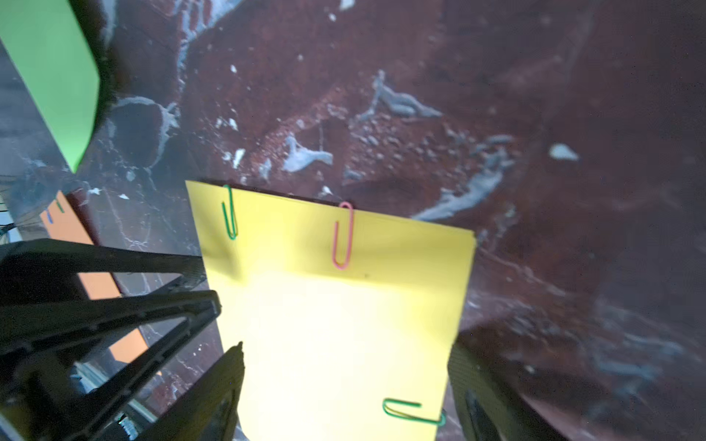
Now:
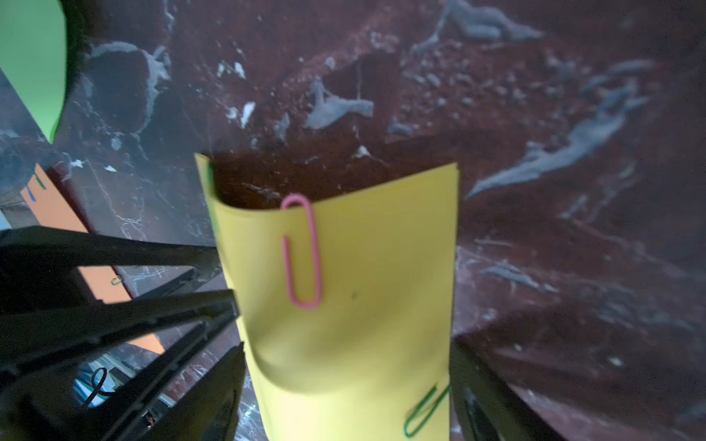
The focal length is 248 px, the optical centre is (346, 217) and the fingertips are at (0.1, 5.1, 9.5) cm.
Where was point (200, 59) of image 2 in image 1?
[203, 114]
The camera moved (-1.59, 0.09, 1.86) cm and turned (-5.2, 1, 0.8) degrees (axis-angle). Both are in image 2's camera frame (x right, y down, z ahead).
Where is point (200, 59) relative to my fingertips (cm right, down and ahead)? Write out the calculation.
In image 1: (203, 114)
Lens distortion: small
With the camera's turn undone = (203, 114) rotated by (5.2, -1, -0.8) degrees = (189, 87)
Parallax in y = 87 - 59 = 28 px
Pixels from centre = 87 - 217 = -130 px
Depth = (focal length · move down - pixels from centre · move ahead) / parallax = (248 · 0.09 - (-130) · 1.86) / 28 = (22.32 - (-241.8)) / 28 = 264.12 / 28 = 9.4 cm
Right of the camera ≈ -5.6 cm
Down from the camera ≈ -5.6 cm
Offset = (right, down, depth) - fingertips = (-5.6, -5.6, 9.4) - (0.1, 5.1, 9.5) = (-5.7, -10.7, -0.1) cm
Is that point where the fingertips would close? no
